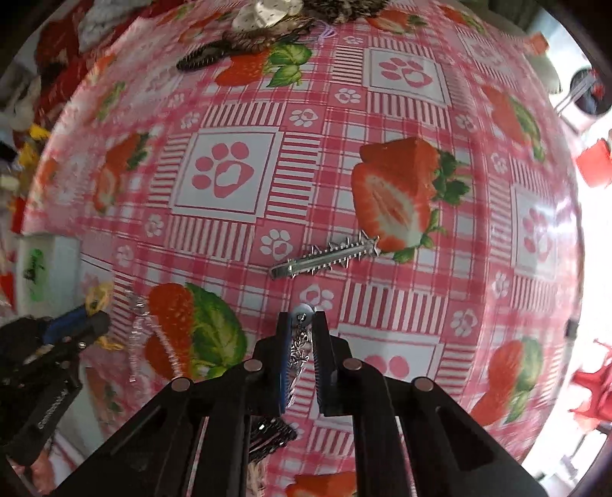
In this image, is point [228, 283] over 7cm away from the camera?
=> Yep
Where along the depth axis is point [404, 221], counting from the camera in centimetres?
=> 13.0cm
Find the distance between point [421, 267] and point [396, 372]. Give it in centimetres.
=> 6.5cm
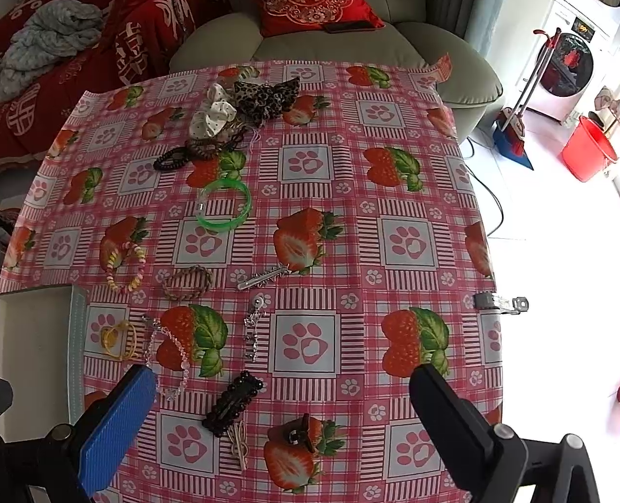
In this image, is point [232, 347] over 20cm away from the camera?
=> Yep
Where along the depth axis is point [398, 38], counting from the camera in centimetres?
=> 78.7cm
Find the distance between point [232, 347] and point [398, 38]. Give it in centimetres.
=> 102.3cm
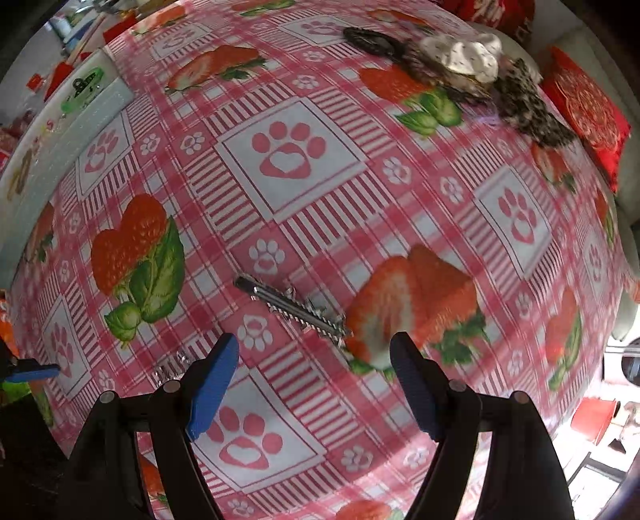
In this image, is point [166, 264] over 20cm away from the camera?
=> Nope
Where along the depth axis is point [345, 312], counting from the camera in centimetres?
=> 12.3cm
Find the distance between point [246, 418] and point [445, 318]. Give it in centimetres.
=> 12.4cm
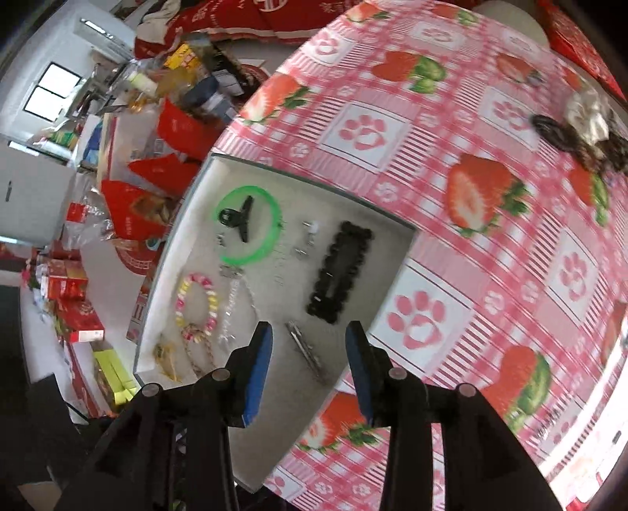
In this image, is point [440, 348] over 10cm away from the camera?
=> Yep
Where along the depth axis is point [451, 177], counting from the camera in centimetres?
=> 17.4cm
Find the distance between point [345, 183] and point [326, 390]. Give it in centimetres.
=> 18.1cm
